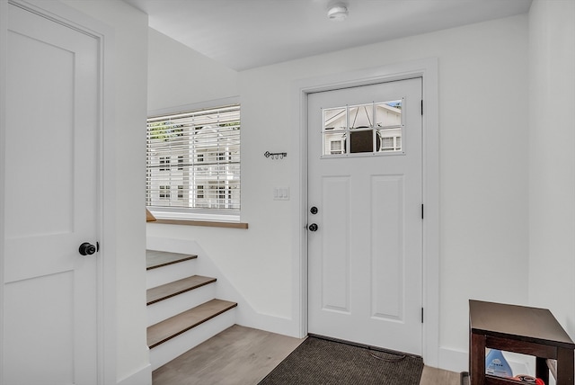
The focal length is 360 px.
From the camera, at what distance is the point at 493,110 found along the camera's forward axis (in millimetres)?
2217

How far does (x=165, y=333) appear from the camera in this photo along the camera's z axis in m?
2.48

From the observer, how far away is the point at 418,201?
8.14 ft

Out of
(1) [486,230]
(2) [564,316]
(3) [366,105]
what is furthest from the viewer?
(3) [366,105]

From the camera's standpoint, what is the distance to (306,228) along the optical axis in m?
2.89

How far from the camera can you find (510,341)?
1.26 meters

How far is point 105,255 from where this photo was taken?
192 centimetres

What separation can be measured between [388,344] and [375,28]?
2.20m

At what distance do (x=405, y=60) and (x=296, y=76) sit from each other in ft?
2.75

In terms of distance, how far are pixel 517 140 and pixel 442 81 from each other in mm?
595

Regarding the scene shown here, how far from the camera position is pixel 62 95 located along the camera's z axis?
174 cm

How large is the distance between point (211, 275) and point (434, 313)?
1890 mm

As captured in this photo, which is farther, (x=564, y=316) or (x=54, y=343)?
(x=54, y=343)

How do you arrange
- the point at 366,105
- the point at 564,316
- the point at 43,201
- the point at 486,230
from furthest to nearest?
the point at 366,105 → the point at 486,230 → the point at 43,201 → the point at 564,316

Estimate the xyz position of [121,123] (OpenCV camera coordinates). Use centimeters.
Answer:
(-94, -39, 202)

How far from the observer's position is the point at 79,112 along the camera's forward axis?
5.92ft

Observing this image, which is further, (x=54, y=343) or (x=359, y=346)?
(x=359, y=346)

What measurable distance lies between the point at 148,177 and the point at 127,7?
6.80 ft

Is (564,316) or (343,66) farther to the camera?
(343,66)

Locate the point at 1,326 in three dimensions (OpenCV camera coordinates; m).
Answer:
(-1.22, 0.57, 1.51)

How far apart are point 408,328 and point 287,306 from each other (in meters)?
0.95

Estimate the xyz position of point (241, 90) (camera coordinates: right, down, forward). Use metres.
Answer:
(-0.40, -0.89, 3.10)

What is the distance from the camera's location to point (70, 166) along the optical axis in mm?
1771
